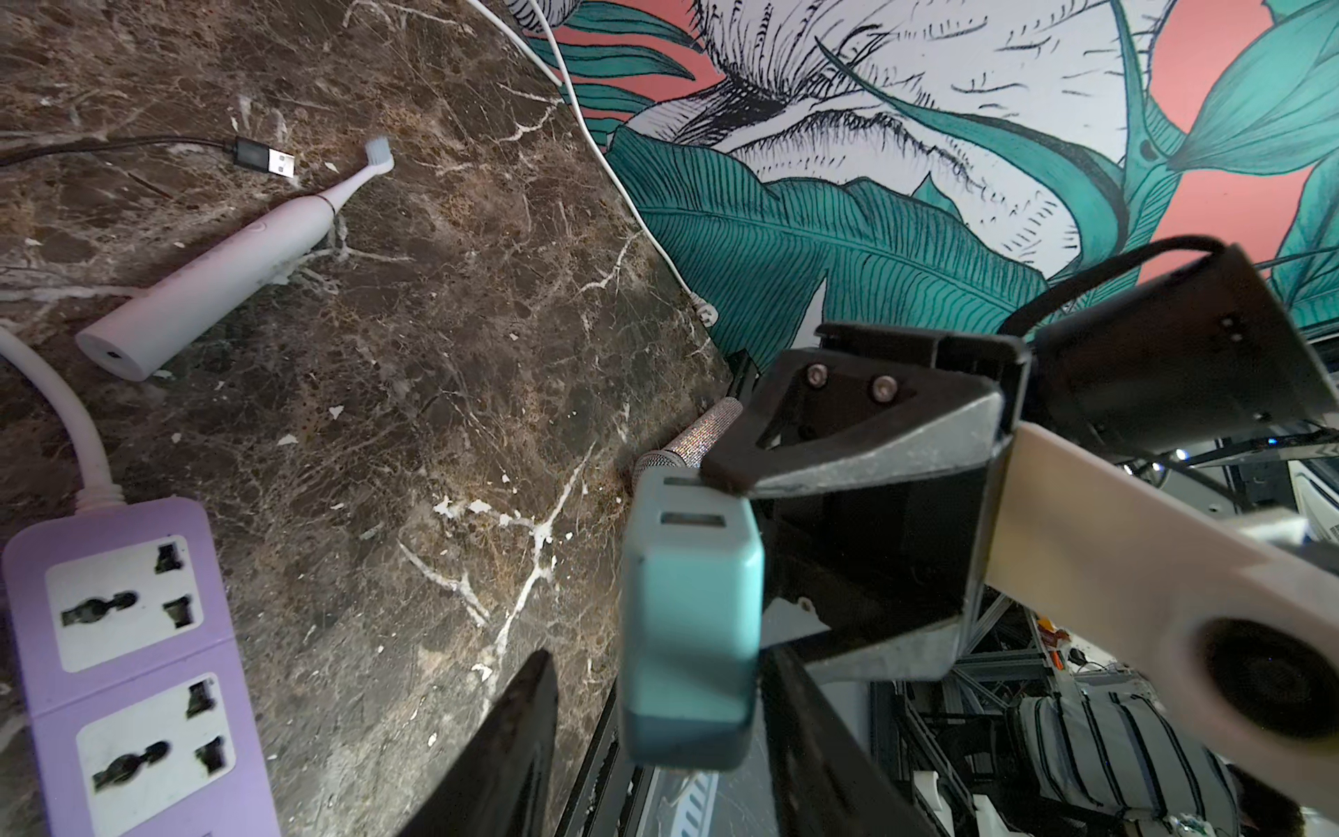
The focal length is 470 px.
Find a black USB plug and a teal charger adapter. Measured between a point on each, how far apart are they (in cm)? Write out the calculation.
Black USB plug: at (264, 157), depth ≈ 27.6 cm
Teal charger adapter: at (687, 616), depth ≈ 7.8 cm
Difference in the image plane ≈ 29.0 cm
Depth difference = 27.6 - 7.8 = 19.8 cm
Total distance = sqrt(difference in the image plane^2 + depth difference^2) = sqrt(29.0^2 + 19.8^2) = 35.1 cm
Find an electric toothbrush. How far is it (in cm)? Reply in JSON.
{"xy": [217, 283], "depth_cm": 22.4}
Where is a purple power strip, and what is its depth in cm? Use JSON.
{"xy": [122, 652], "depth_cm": 15.9}
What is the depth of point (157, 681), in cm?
16.3
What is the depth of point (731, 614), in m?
0.078
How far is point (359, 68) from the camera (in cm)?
36.2
